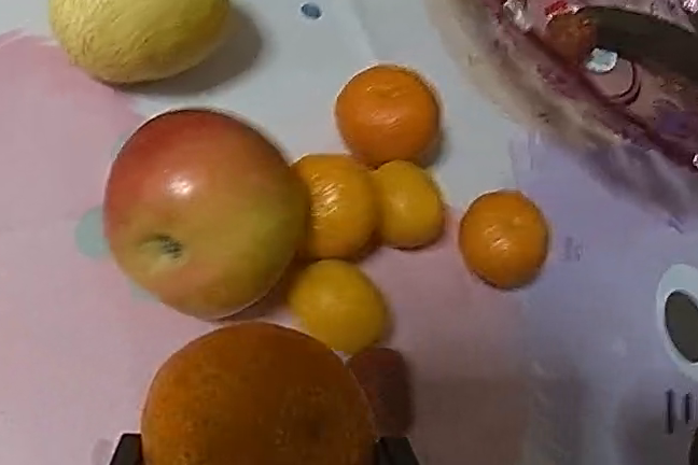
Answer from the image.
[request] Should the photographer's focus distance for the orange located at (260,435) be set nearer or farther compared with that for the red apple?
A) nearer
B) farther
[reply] A
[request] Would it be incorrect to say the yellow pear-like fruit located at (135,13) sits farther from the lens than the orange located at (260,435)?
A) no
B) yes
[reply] A
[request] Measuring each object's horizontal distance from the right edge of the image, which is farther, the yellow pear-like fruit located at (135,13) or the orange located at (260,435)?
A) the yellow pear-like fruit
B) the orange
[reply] A
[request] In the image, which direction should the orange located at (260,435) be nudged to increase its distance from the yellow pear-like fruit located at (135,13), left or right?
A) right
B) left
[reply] A
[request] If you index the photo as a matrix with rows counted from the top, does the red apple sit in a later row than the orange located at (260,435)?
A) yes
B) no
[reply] B
